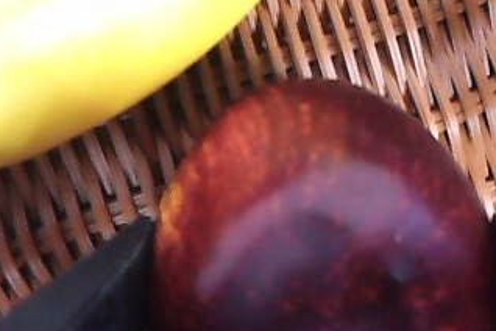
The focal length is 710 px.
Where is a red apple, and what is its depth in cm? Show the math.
Pixel: (323, 281)
Edges: (153, 259), (495, 259)
Size in the image = 495 - 153 = 342 px
Physical size: about 5.1 cm
Distance = focal length * physical size / size in the image = 710 * 5.1 / 342 = 10.6 cm
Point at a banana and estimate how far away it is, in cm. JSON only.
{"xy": [28, 24], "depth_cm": 10.6}
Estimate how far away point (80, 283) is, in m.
0.097
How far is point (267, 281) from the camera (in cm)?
9.7
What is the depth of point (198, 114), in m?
0.156
